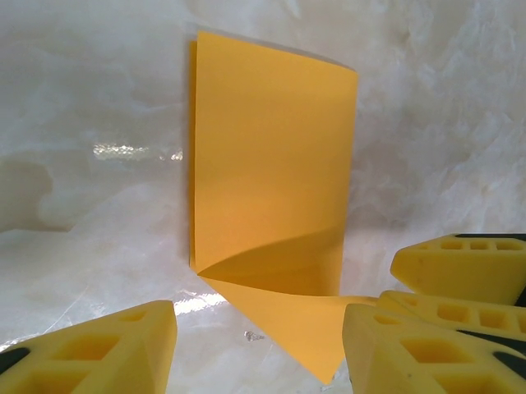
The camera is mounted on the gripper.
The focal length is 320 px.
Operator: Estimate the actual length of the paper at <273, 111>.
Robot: 15.2 centimeters
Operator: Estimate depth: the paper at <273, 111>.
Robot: 15.1 centimeters
